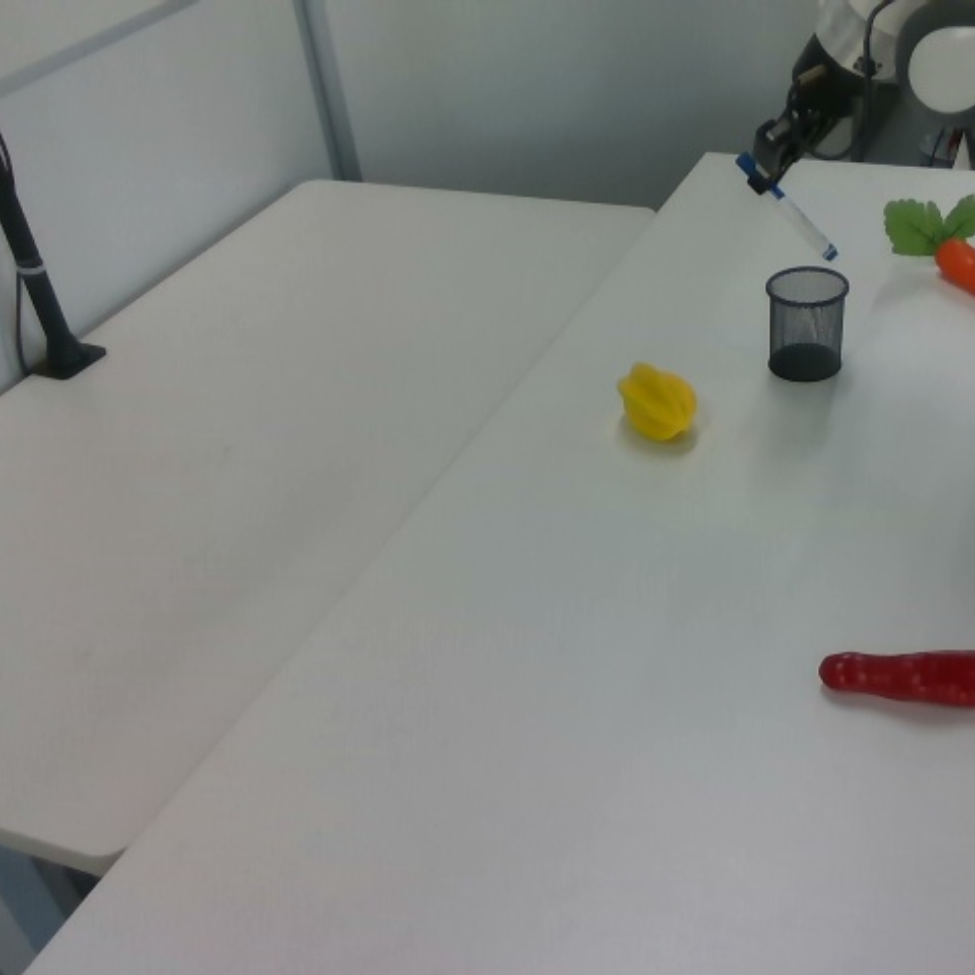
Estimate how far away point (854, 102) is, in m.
1.140
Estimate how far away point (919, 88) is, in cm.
98.5
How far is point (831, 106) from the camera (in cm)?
114.0
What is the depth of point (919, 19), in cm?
97.5
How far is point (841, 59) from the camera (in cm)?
109.6
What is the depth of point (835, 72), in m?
1.113
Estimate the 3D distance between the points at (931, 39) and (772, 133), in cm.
22.3
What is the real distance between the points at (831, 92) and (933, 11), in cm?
17.4
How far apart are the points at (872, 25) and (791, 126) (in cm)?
13.1
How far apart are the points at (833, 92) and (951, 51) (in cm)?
18.6
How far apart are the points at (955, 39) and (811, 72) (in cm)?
20.1
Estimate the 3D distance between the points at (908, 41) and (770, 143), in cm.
20.2
